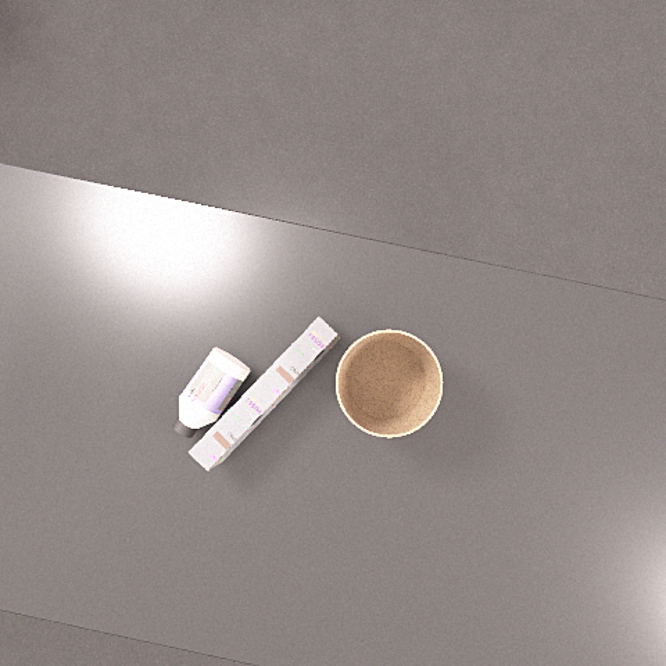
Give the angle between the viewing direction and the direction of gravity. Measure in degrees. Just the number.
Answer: 6
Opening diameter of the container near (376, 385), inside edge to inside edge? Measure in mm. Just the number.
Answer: 119
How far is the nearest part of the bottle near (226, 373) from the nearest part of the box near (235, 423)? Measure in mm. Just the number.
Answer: 8
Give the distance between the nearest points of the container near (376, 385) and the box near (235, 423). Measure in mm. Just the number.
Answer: 24
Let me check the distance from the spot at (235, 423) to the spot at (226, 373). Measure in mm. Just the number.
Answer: 64
